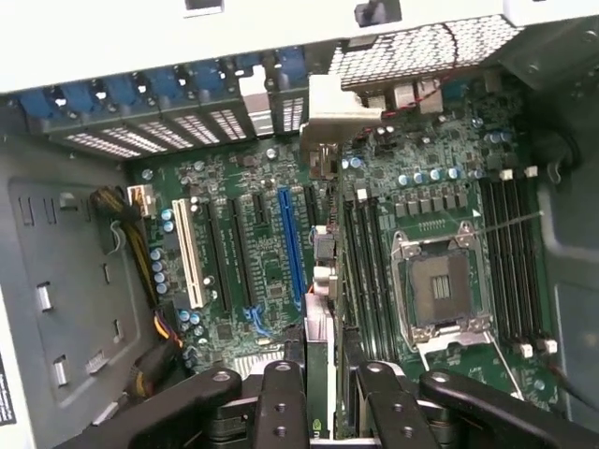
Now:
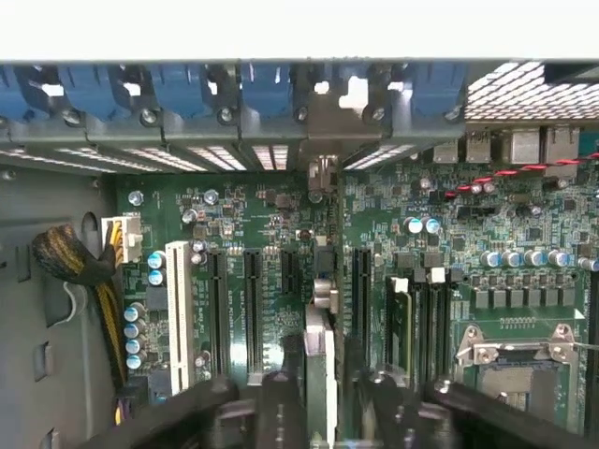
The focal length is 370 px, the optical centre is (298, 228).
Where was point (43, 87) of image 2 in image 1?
[97, 94]
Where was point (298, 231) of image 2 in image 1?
[262, 181]
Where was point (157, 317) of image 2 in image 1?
[173, 256]
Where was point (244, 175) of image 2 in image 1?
[219, 147]
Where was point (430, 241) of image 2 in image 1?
[358, 175]
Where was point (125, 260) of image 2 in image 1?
[146, 213]
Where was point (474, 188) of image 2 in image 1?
[379, 131]
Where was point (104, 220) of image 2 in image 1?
[128, 188]
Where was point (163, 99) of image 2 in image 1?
[157, 90]
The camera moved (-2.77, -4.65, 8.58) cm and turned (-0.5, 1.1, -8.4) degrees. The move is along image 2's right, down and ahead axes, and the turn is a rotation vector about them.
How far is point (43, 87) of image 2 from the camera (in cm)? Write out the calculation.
In image 1: (97, 94)
Lens distortion: small
Without the rotation = (97, 94) rotated by (0.5, -1.1, 8.4) degrees = (109, 60)
Disparity in x = 109 - 43 = 66 px
Pixels from centre = 109 - 298 = -189 px
Depth = (focal length · move right - pixels from centre · move ahead) / disparity = (370 · (-2.77) - (-189) · 8.58) / 66 = (-1024.9 - (-1621.62)) / 66 = 596.72 / 66 = 9.0 cm
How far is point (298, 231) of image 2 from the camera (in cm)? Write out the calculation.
In image 1: (262, 181)
Lens distortion: small
Without the rotation = (262, 181) rotated by (0.5, -1.1, 8.4) degrees = (262, 172)
Disparity in y = 172 - 231 = -59 px
Pixels from centre = 172 - 228 = -56 px
Depth = (focal length · move down - pixels from centre · move ahead) / disparity = (370 · (-4.65) - (-56) · 8.58) / (-59) = (-1720.5 - (-480.48)) / (-59) = -1240.02 / (-59) = 21.0 cm
